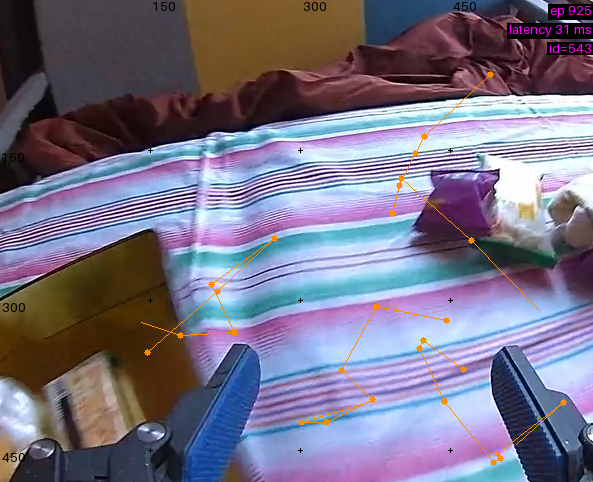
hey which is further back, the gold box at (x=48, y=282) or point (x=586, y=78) Point (x=586, y=78).
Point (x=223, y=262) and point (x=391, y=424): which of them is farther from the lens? Point (x=223, y=262).
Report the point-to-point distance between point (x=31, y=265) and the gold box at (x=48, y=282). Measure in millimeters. 117mm.
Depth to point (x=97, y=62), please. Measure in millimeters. 776mm.
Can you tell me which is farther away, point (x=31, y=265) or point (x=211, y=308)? Point (x=31, y=265).
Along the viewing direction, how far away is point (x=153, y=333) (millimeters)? 252mm.
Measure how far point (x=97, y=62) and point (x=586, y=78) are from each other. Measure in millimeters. 971mm.
